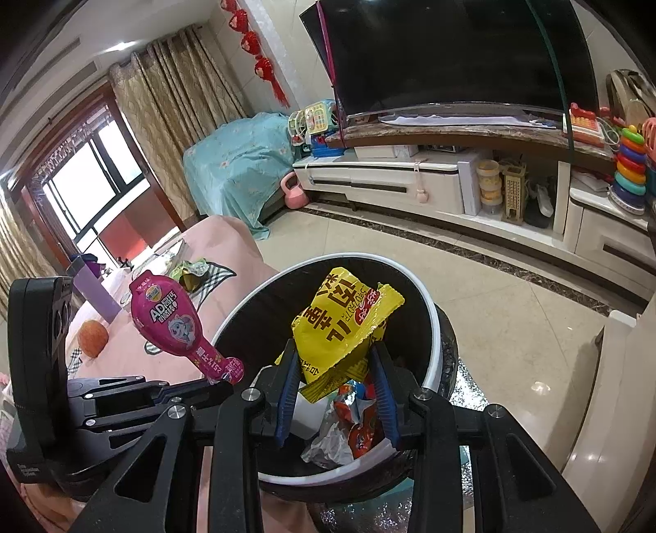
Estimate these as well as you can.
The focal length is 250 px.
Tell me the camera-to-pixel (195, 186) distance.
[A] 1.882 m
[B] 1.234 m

[A]

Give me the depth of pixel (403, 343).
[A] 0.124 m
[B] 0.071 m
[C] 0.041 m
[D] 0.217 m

[D]

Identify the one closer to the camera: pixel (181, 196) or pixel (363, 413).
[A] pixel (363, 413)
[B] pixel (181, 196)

[A]

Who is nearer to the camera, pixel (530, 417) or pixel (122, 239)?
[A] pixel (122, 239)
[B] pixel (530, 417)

[B]

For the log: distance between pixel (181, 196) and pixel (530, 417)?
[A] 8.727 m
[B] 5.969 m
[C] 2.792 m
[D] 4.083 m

[C]

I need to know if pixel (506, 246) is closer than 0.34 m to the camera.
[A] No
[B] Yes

[A]

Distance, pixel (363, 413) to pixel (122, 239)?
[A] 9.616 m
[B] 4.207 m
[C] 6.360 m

[B]

